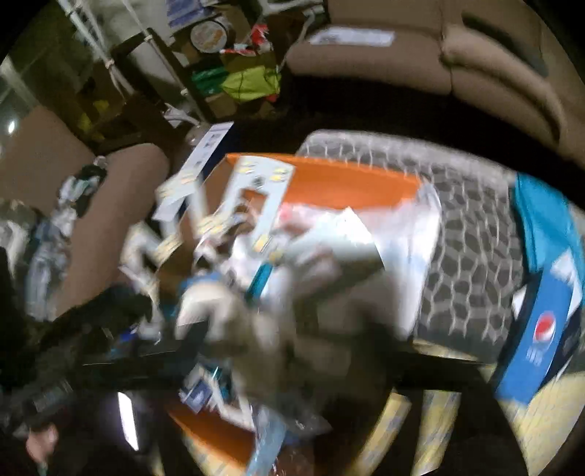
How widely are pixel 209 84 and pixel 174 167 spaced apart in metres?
0.81

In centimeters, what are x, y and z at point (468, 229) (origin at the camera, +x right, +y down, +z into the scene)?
(23.9, -1.9, 22.8)

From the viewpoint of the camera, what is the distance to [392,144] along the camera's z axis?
31.4cm

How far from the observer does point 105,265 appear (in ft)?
1.50

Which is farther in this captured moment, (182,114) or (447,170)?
(182,114)

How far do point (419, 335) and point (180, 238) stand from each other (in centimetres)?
28.9

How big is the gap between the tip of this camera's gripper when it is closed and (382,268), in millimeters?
74

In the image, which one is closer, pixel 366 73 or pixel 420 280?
pixel 420 280

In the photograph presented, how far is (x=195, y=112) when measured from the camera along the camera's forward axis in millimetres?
857

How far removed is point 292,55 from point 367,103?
0.34m

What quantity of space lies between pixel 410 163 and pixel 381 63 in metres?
0.52

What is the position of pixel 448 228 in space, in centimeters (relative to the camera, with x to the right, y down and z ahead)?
(20.8, -2.0, 23.8)

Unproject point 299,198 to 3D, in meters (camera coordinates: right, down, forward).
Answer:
(0.015, -0.057, 0.279)

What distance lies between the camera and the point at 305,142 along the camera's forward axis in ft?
1.20

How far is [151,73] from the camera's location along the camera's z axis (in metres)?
0.86

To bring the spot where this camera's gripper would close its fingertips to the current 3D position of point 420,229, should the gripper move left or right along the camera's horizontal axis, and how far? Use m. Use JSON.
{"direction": "right", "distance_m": 0.099}

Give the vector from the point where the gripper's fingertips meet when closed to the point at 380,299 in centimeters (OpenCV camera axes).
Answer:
(6.2, 0.2, 1.3)

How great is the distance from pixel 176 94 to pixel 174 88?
2.46 inches

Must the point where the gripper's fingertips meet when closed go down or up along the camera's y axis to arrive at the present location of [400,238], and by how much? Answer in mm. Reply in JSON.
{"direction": "up", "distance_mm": 40}

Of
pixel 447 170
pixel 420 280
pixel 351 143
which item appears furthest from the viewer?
pixel 351 143

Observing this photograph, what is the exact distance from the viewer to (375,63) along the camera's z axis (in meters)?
0.51

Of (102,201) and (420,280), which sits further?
(102,201)

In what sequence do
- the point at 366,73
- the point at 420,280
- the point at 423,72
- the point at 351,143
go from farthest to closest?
the point at 366,73, the point at 423,72, the point at 351,143, the point at 420,280

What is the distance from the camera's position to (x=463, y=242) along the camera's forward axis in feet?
0.74

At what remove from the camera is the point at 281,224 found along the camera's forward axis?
0.29m

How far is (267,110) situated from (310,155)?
849mm

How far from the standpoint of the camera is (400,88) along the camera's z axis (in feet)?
1.85
